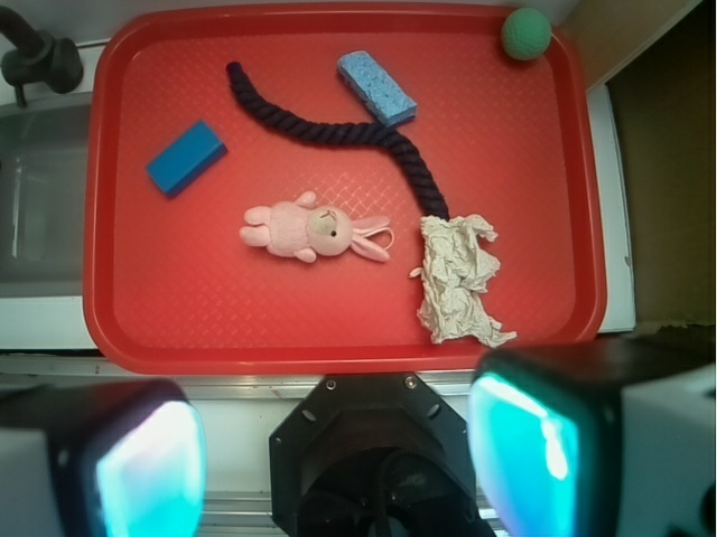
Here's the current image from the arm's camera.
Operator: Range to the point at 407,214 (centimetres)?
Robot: About 31.7 centimetres
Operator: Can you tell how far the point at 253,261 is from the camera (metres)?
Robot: About 0.313 metres
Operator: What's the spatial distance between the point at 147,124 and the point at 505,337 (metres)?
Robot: About 0.362 metres
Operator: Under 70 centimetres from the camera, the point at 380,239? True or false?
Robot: True
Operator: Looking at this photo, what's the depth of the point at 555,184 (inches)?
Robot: About 12.7 inches
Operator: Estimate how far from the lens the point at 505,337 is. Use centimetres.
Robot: About 30.1 centimetres
